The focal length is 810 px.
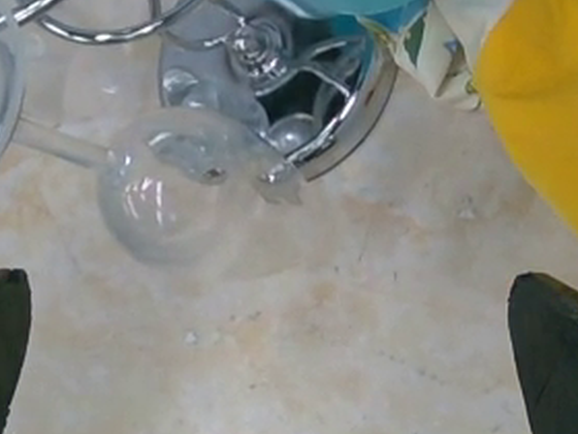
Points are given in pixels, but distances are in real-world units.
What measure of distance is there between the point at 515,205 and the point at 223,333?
0.566 feet

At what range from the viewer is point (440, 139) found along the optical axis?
40.9 cm

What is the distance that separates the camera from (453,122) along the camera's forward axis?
1.335ft

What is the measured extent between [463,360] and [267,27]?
20.5cm

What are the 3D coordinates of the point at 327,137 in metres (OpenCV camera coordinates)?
(0.020, -0.042, 0.425)

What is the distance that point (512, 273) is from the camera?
0.382m

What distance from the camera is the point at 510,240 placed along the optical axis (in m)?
0.385

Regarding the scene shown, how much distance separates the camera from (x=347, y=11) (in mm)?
322

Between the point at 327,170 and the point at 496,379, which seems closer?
the point at 496,379

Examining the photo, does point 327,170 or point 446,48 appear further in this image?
point 327,170

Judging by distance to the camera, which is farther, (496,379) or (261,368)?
(261,368)

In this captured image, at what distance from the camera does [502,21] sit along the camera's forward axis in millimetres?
341

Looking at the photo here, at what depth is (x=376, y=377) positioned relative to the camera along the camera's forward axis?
0.407 meters

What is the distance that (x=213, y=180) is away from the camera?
12.18 inches

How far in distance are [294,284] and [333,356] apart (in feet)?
0.144

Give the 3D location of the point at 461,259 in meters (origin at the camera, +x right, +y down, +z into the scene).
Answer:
(0.084, 0.020, 0.395)

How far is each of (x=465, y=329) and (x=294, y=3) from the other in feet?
0.642
